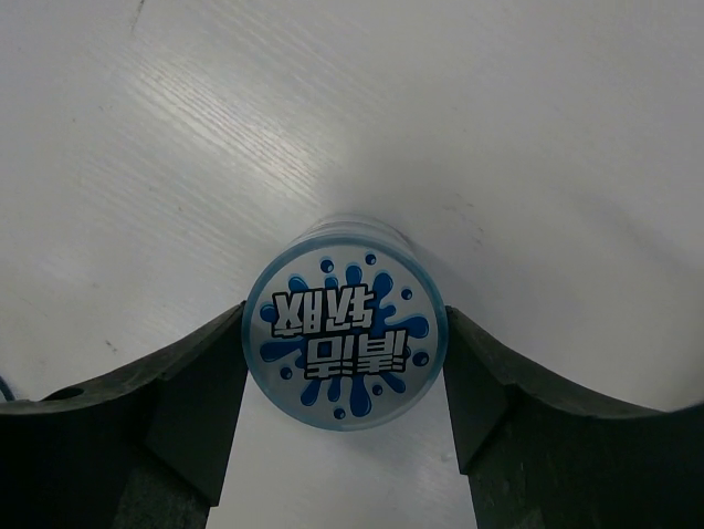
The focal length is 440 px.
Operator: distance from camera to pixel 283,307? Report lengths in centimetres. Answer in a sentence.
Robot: Pixel 283,307 has a depth from the camera of 13.0 centimetres.
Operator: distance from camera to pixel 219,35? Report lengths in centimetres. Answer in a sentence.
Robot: Pixel 219,35 has a depth from the camera of 18.9 centimetres.
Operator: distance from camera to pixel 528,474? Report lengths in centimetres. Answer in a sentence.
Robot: Pixel 528,474 has a depth from the camera of 6.9 centimetres.
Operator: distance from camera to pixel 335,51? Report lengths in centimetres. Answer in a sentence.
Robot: Pixel 335,51 has a depth from the camera of 19.2 centimetres.
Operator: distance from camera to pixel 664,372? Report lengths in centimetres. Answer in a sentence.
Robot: Pixel 664,372 has a depth from the camera of 22.1 centimetres.
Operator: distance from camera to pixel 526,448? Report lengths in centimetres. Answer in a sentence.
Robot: Pixel 526,448 has a depth from the camera of 6.9 centimetres.
